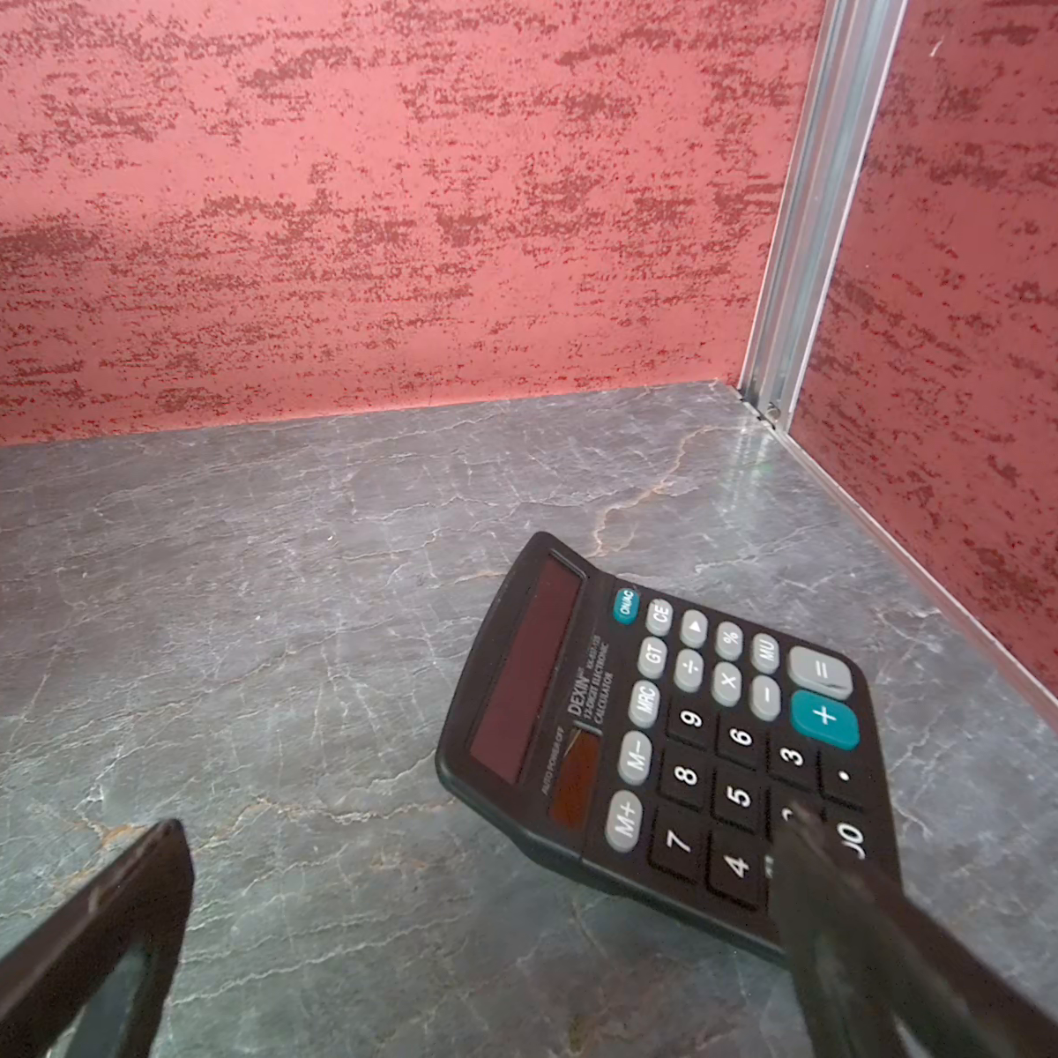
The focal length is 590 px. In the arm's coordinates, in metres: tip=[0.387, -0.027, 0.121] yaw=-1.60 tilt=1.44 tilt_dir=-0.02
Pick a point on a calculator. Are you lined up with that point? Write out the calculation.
Calculator: pixel (651, 725)
Where the gripper would land if lowered vertically: below the image
Offset right in the image ≈ 0.056 m
Offset up in the image ≈ 0.087 m
Image right, in the arm's axes = (cos(yaw), sin(yaw)) = (cos(-1.60), sin(-1.60)) = (-0.029, -1.000)
Image up, in the arm's axes = (-sin(yaw), cos(yaw)) = (1.000, -0.029)
Move = offset right × image right + offset up × image up = 0.056 × (-0.029, -1.000) + 0.087 × (1.000, -0.029) = (0.085, -0.059) m
New position = tip + move = (0.387, -0.027) + (0.085, -0.059) = (0.472, -0.086) m
Distance to move = √(0.085² + (-0.059)²) = 0.103 m
Lined up (within 0.02 m)? 0.103 ≥ 0.02, so no
